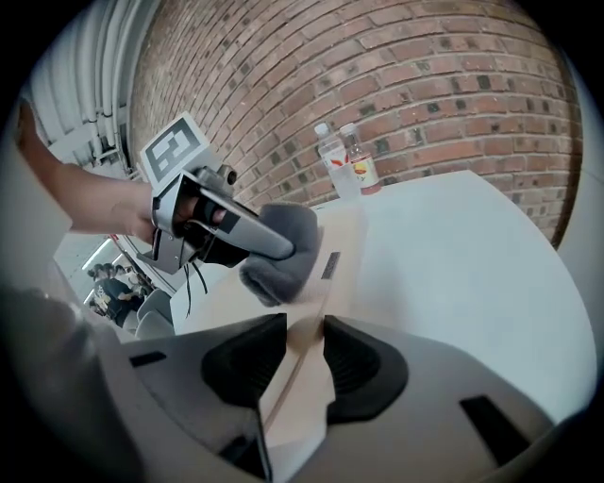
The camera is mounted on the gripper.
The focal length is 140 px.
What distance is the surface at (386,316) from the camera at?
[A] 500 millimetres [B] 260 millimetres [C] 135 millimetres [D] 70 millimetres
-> C
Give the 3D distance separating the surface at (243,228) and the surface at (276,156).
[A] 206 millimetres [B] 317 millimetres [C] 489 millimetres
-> C
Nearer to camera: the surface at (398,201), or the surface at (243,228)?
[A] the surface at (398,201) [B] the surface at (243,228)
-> B
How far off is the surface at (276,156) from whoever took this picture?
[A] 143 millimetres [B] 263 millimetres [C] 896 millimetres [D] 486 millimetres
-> D
